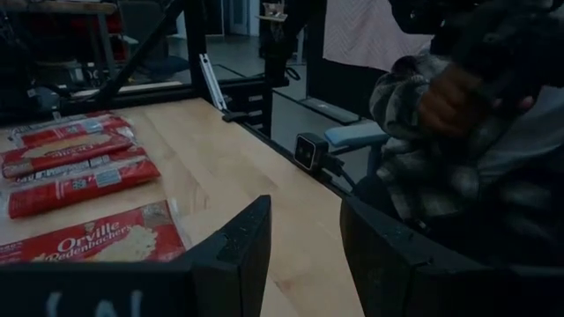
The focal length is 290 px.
> sideways move needed to align with the popcorn bag @ (33, 197) in millimeters? Leave out the unit. Positive means right.
-308
> What advance is still needed to bring the fingertips level with the popcorn bag @ (33, 197) in millimeters? Leave out the unit.
203
